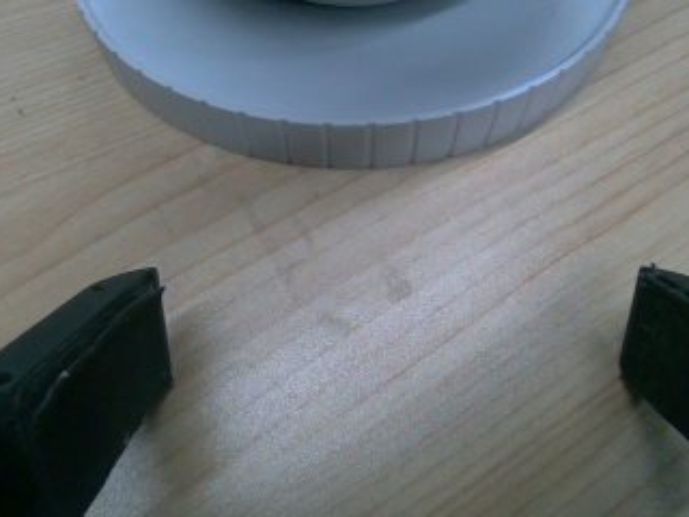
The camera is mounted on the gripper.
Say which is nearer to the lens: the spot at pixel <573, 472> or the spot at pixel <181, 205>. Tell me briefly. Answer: I'd say the spot at pixel <573, 472>.
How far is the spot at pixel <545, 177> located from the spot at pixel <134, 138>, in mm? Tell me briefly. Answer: approx 112 millimeters
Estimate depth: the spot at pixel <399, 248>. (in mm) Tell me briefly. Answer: Looks like 114 millimeters.
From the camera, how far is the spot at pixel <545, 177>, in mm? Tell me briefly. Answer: It's 122 millimeters away.
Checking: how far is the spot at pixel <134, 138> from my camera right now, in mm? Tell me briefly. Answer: That's 129 millimeters.
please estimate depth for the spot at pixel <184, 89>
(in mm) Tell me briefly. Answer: It's roughly 116 millimeters from the lens.
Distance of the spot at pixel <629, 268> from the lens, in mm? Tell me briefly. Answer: The spot at pixel <629, 268> sits about 111 millimeters away.
